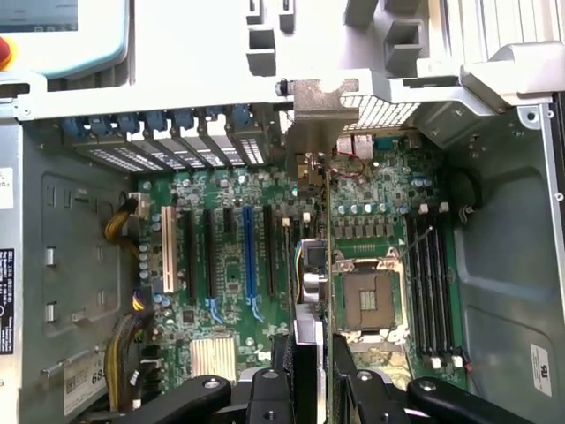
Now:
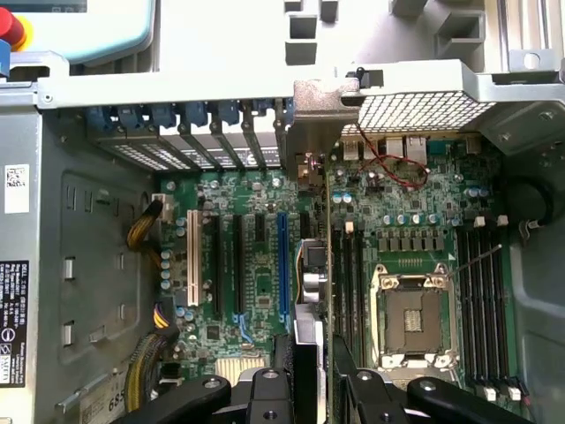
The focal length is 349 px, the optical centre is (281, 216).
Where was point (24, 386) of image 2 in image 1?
[12, 353]
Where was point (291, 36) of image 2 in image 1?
[251, 47]
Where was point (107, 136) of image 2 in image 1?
[81, 142]
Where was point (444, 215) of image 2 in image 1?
[394, 204]
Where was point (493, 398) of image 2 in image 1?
[438, 366]
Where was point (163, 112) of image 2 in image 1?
[128, 120]
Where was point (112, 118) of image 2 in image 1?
[85, 127]
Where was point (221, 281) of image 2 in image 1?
[194, 270]
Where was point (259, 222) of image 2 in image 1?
[227, 215]
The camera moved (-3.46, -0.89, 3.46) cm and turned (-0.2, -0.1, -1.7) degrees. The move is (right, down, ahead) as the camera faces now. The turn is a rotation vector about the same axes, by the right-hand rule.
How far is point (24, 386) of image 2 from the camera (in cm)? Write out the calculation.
Match in image 1: (12, 353)
Lens distortion: small
Without the rotation = (12, 353) rotated by (0.2, 0.1, 1.7) degrees = (9, 343)
Shift in y = 343 - 386 = -43 px
Pixels from centre = 343 - 216 = 127 px
Depth = (focal length * move down - pixels from centre * move ahead) / shift = (349 * (-0.89) - 127 * 3.46) / (-43) = (-310.61 - 439.42) / (-43) = -750.03 / (-43) = 17.4 cm
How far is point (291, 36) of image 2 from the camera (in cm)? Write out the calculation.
Match in image 1: (251, 47)
Lens distortion: small
Without the rotation = (251, 47) rotated by (0.2, 0.1, 1.7) degrees = (257, 45)
Shift in x = 257 - 291 = -34 px
Pixels from centre = 257 - 281 = -24 px
Depth = (focal length * move right - pixels from centre * move ahead) / shift = (349 * (-3.46) - (-24) * 3.46) / (-34) = (-1207.54 - (-83.04)) / (-34) = -1124.5 / (-34) = 33.1 cm
